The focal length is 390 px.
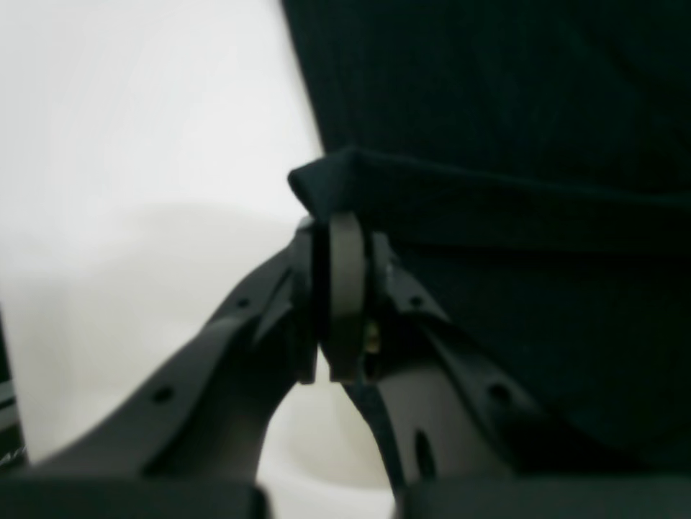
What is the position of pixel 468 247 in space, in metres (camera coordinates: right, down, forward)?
(0.055, -0.005, 0.175)

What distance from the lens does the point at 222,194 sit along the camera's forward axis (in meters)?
0.23

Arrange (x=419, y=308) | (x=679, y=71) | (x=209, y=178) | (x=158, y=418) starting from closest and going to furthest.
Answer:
(x=158, y=418) < (x=419, y=308) < (x=679, y=71) < (x=209, y=178)

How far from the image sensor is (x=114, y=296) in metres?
0.26

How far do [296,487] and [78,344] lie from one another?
18.7 cm

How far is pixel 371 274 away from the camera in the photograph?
96mm

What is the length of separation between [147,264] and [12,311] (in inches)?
5.74

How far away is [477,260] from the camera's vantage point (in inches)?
6.91

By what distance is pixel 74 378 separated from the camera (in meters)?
0.28

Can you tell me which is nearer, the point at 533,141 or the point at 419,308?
the point at 419,308

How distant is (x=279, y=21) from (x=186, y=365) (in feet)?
0.65

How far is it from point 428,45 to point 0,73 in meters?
0.32

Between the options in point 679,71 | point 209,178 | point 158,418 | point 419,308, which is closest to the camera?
point 158,418

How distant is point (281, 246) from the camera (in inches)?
8.49

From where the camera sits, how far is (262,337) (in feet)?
0.25

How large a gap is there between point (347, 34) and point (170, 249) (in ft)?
0.52

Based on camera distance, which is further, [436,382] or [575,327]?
[575,327]

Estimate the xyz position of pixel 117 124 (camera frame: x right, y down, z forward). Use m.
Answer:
(-0.147, -0.087, 0.248)

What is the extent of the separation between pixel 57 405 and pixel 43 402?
0.01m

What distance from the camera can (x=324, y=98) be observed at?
0.650 ft

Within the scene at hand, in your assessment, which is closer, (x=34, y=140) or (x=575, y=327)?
(x=575, y=327)

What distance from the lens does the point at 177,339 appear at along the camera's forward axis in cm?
24.6

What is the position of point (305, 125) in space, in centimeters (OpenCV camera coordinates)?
(-2.1, -7.0, 20.5)
